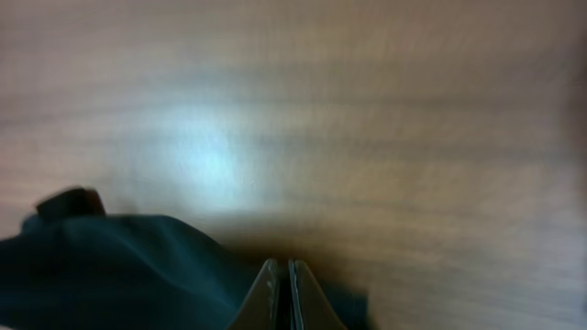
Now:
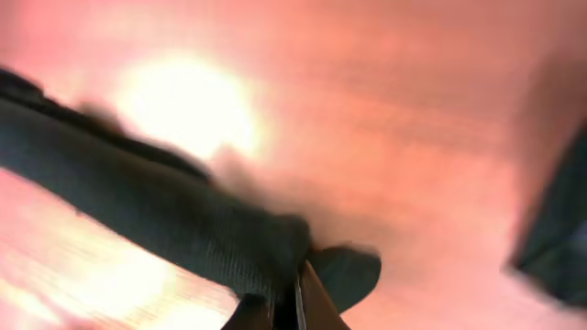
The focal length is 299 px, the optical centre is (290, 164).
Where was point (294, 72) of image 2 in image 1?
[273, 90]
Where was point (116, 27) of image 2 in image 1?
[73, 72]
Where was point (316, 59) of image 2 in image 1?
[296, 69]
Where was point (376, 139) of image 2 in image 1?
[384, 158]
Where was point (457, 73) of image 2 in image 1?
[475, 57]
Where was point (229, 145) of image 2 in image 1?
[211, 189]
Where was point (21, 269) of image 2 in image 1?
out of view
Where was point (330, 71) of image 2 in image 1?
[315, 82]
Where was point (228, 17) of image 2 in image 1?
[189, 39]
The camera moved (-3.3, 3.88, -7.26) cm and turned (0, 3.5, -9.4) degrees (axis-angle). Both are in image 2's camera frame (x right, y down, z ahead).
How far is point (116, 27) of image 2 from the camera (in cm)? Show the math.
Same point in image 1: (73, 72)
Lens distortion: small
Corrected for the turn = (73, 72) rotated by (0, -3.5, 9.4) degrees = (63, 30)
Disparity in x = 63 - 116 = -53 px
Pixels from centre = 63 - 290 = -227 px
Depth = (focal length · move right - pixels from centre · move ahead) / disparity = (299 · (-3.3) - (-227) · (-7.26)) / (-53) = (-986.7 - 1648.02) / (-53) = -2634.72 / (-53) = 49.7 cm
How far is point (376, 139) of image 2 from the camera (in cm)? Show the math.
Same point in image 1: (384, 158)
Lens distortion: small
Corrected for the turn = (384, 158) rotated by (0, -3.5, 9.4) degrees = (364, 172)
Disparity in y = 172 - 139 = 33 px
Pixels from centre = 172 - 164 = 8 px
Depth = (focal length · move down - pixels from centre · move ahead) / disparity = (299 · 3.88 - 8 · (-7.26)) / 33 = (1160.12 - (-58.08)) / 33 = 1218.2 / 33 = 36.9 cm
